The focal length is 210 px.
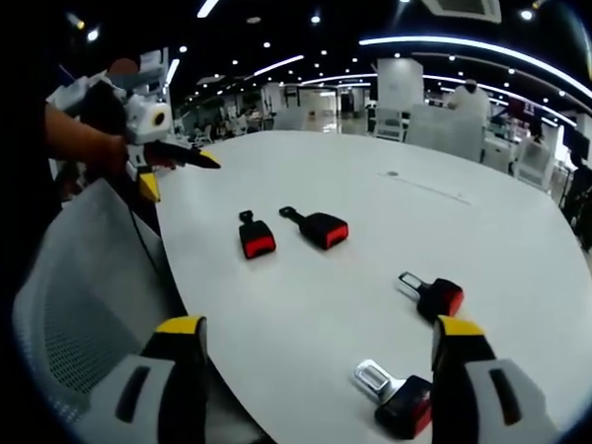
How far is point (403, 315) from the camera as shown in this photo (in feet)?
0.63

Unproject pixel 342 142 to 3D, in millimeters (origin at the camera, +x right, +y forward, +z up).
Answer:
(248, 1045, 431)

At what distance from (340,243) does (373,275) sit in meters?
0.08

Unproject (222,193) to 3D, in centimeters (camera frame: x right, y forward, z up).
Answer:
(-20.6, 55.4, 7.9)

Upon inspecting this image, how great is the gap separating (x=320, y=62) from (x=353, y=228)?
6627mm

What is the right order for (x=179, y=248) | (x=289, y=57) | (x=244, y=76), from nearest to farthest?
1. (x=179, y=248)
2. (x=289, y=57)
3. (x=244, y=76)

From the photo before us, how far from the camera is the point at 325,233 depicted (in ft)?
0.97

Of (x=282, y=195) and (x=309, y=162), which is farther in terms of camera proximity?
(x=309, y=162)

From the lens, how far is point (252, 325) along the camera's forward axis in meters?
0.21

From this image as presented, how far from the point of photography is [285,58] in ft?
15.19

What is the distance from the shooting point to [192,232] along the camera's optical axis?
0.39 meters

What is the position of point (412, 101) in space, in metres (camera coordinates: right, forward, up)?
(2.744, 3.794, 2.955)

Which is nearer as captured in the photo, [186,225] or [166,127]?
[166,127]

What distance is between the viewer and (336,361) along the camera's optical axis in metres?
0.16

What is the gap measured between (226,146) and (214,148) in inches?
3.89

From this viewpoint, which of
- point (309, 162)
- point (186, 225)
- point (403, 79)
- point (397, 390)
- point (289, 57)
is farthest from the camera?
point (289, 57)

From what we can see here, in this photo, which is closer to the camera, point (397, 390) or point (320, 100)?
point (397, 390)

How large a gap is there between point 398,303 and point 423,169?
0.60 meters

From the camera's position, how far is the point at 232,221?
16.21 inches

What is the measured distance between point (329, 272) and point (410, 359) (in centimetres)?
15.4

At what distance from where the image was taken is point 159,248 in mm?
363

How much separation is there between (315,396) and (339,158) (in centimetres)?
75.4

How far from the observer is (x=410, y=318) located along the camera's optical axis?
187mm
